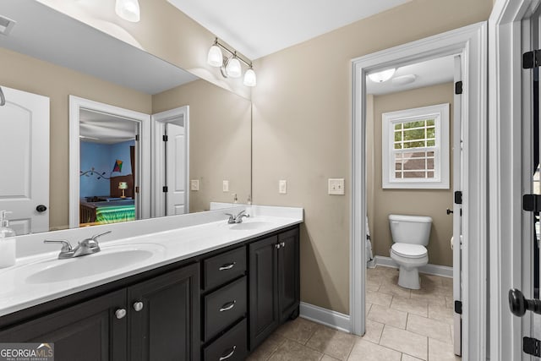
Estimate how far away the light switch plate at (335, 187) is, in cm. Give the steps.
Opposite edges: (336, 178), (336, 195)
True size ≈ 13.8 cm
Size in pixels = 195 − 178 = 17 px
Focal length ≈ 240 px
Distance from the camera = focal length × true size / size in pixels = 240 × 13.8 / 17 = 194.8 cm
